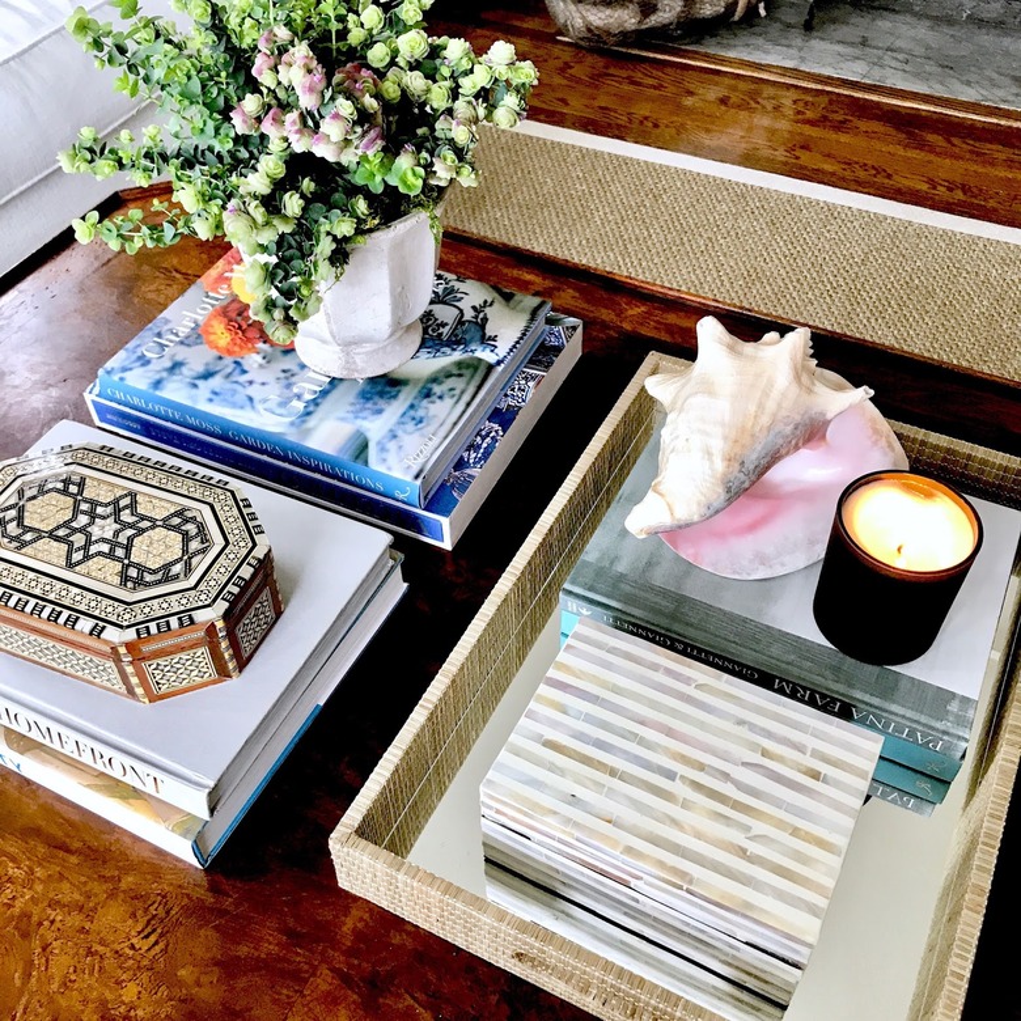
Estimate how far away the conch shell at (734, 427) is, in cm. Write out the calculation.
Opposite edges: (625, 526), (820, 377)
Physical size ≈ 12.4 cm
Size in pixels = √((820 − 625)² + (526 − 377)²) = 245 px
Focal length ≈ 1030 px
Distance from the camera = focal length × physical size ÷ size in pixels = 1030 × 12.4 ÷ 245 = 52.1 cm
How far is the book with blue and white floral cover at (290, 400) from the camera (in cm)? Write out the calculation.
Opposite edges: (91, 392), (547, 305)
Physical size ≈ 31.5 cm
Size in pixels = √((547 − 91)² + (392 − 305)²) = 464 px
Distance from the camera = focal length × physical size ÷ size in pixels = 1030 × 31.5 ÷ 464 = 69.9 cm
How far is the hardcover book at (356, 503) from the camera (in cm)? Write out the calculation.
Opposite edges: (93, 422), (581, 344)
Physical size ≈ 33.5 cm
Size in pixels = √((581 − 93)² + (422 − 344)²) = 494 px
Distance from the camera = focal length × physical size ÷ size in pixels = 1030 × 33.5 ÷ 494 = 69.8 cm
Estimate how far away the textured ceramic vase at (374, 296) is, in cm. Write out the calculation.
Opposite edges: (427, 212), (315, 372)
Physical size ≈ 12.4 cm
Size in pixels = √((427 − 315)² + (372 − 212)²) = 195 px
Distance from the camera = focal length × physical size ÷ size in pixels = 1030 × 12.4 ÷ 195 = 65.5 cm
